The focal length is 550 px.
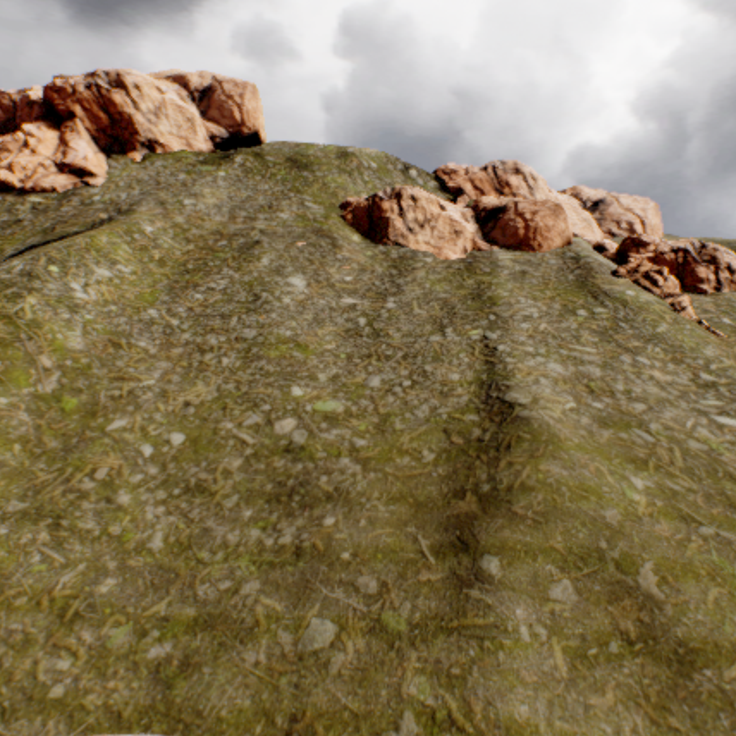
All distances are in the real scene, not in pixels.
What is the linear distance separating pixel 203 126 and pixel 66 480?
198 feet

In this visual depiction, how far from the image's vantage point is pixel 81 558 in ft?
82.3

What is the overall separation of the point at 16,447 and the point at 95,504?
584 centimetres

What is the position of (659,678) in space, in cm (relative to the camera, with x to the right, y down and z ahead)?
(916, 959, 1731)

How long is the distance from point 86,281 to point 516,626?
122 feet

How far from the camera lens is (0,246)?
5379cm

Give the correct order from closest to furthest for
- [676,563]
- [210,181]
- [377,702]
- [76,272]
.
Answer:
[377,702] → [676,563] → [76,272] → [210,181]

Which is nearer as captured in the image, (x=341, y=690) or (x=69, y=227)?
(x=341, y=690)

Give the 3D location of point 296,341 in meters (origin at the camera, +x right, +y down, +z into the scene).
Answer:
(-4.77, -2.06, 39.26)

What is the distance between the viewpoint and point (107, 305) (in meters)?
41.1

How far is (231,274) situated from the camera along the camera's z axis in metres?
47.6

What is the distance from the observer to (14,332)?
35.7 m

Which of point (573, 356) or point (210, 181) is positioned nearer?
point (573, 356)

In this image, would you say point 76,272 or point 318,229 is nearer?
point 76,272

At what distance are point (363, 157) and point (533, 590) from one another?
68.3 meters

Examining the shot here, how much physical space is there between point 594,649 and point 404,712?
6.44 metres

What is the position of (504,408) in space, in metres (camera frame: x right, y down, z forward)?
(7.61, 2.12, 29.93)

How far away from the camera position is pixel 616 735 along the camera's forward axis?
53.6 feet

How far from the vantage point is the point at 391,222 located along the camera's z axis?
56.4m

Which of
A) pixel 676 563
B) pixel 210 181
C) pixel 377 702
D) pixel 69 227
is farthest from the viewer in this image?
pixel 210 181

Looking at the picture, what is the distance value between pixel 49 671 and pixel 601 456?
2303 cm

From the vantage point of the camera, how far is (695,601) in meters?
19.3

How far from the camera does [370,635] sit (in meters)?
20.1
